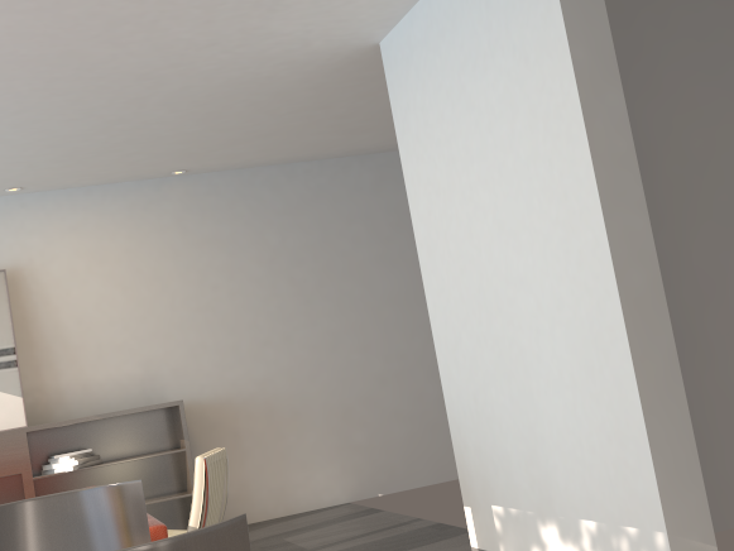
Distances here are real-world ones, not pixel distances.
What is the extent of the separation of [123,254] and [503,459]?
4846 mm

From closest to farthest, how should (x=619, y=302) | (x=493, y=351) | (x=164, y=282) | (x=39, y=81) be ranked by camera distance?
1. (x=619, y=302)
2. (x=493, y=351)
3. (x=39, y=81)
4. (x=164, y=282)

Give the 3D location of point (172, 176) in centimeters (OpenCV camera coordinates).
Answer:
(-175, -89, 1004)

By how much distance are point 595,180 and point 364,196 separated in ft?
19.3

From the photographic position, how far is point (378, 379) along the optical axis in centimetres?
1038

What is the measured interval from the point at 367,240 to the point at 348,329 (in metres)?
0.86

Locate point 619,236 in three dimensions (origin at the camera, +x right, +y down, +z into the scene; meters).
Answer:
(1.08, -0.16, 4.78)

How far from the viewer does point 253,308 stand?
10116mm

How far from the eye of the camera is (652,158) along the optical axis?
609 centimetres

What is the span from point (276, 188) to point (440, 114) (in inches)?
167

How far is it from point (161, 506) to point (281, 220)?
2.75m

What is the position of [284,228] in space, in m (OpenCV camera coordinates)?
(-0.76, -0.44, 10.30)

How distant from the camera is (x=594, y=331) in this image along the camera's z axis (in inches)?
196

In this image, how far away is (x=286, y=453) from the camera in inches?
395

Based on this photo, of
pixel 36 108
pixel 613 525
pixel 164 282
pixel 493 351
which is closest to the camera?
pixel 613 525

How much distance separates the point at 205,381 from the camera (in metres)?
9.91

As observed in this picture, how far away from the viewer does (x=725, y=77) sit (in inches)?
248

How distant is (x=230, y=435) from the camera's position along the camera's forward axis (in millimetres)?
9907

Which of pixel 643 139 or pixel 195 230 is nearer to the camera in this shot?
pixel 643 139

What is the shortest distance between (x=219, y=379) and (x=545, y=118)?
551 cm

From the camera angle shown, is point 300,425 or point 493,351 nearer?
point 493,351

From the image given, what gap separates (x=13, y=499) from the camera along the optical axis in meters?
8.68
